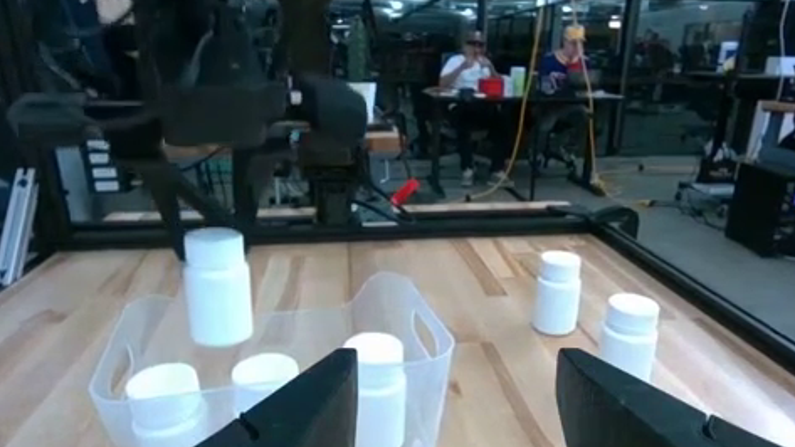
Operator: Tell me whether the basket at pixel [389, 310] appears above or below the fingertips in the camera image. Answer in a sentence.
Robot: The basket at pixel [389, 310] appears above the fingertips in the camera image.
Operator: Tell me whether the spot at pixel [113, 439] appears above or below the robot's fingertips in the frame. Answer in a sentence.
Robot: In the frame, the spot at pixel [113, 439] is below the robot's fingertips.
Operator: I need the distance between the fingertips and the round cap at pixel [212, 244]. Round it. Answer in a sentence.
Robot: The distance separating the round cap at pixel [212, 244] from the fingertips is 27 cm.
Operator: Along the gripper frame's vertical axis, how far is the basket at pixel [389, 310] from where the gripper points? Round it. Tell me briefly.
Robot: Move 11 cm down.
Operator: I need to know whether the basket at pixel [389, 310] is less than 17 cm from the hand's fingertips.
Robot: no
